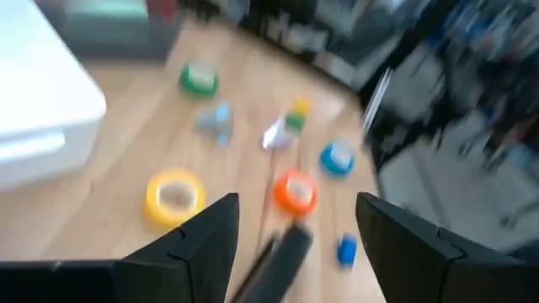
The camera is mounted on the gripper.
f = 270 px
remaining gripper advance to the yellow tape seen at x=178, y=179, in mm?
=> Only counting the approach direction, the yellow tape seen at x=178, y=179 is forward of the fingertip plane by 177mm.
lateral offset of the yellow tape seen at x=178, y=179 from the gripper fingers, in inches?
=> Lining my fingers up with the yellow tape seen at x=178, y=179 takes a sideways move of 4.5in to the left.
